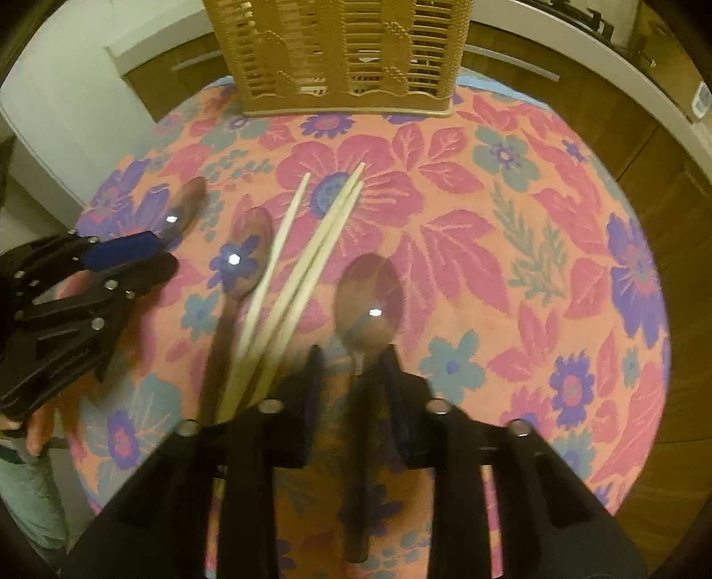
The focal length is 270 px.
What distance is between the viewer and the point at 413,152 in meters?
0.169

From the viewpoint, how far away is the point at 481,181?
15.9cm

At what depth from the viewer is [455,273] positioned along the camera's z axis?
0.458ft

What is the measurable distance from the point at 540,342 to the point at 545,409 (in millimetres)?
38

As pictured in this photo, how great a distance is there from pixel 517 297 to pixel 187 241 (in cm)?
20.7

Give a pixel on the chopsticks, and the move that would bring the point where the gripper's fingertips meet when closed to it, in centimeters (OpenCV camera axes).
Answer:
(302, 262), offset (-2.9, -5.1, 1.3)

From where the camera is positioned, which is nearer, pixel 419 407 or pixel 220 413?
pixel 419 407

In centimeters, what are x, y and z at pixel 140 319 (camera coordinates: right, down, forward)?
(-14.3, 2.0, 14.0)

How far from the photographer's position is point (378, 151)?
0.560 ft

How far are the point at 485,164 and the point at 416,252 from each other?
94 mm

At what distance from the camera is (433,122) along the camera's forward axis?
181 millimetres

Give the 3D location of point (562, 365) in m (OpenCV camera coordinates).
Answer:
(0.118, 0.043, 0.118)

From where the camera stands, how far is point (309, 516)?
102 millimetres

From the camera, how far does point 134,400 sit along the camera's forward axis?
0.123 metres

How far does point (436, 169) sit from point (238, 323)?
15.4 centimetres

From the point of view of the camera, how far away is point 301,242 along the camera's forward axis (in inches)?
5.91

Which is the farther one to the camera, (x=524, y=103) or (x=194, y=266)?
(x=524, y=103)

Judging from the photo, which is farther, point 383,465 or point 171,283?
point 171,283
